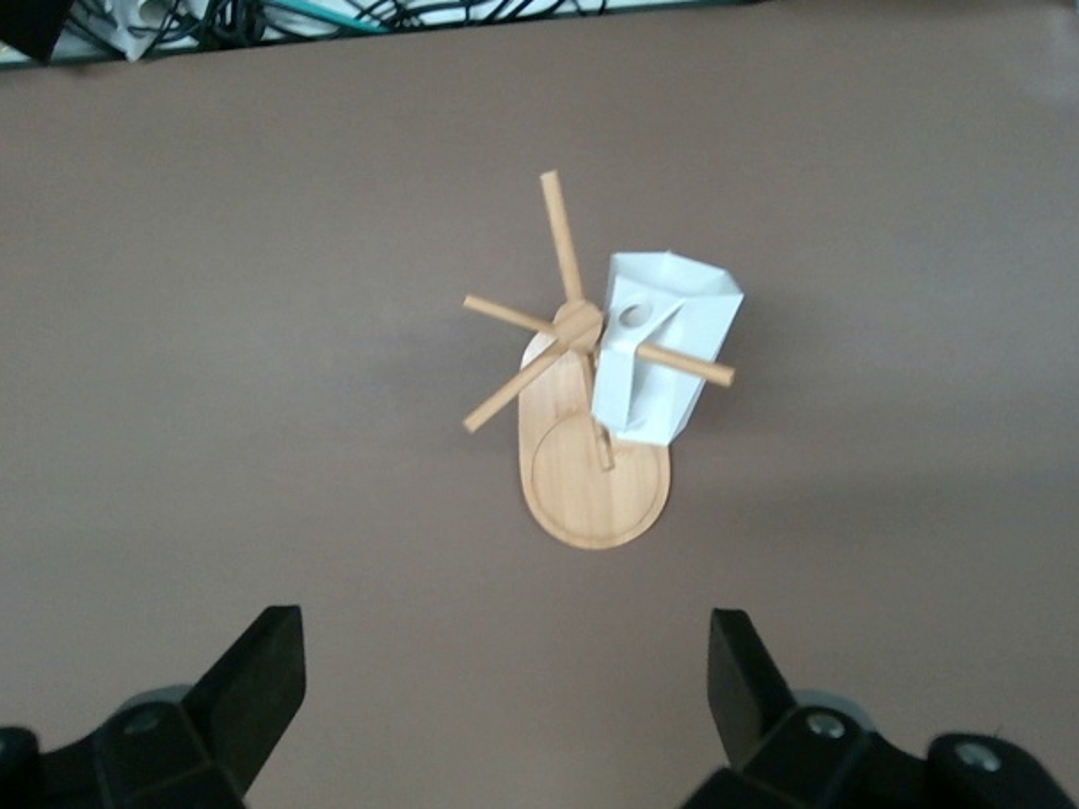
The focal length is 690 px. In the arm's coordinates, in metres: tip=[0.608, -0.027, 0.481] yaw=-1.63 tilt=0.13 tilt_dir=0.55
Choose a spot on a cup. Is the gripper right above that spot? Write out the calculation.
Cup: at (685, 312)
Going straight down, the gripper lands at: (578, 465)
Error right in the picture ≈ 0.071 m
Error up in the picture ≈ 0.108 m
Picture right, in the arm's axes = (cos(yaw), sin(yaw)) = (cos(-1.63), sin(-1.63)) = (-0.059, -0.998)
Picture up, in the arm's axes = (-sin(yaw), cos(yaw)) = (0.998, -0.059)
Move = error right * picture right + error up * picture up = 0.071 * (-0.059, -0.998) + 0.108 * (0.998, -0.059) = (0.104, -0.077) m
New position = tip + move = (0.608, -0.027) + (0.104, -0.077) = (0.712, -0.104) m
Distance to move = sqrt(0.104^2 + (-0.077)^2) = 0.129 m
Lined up (within 0.02 m)? 0.129 >= 0.02, so no
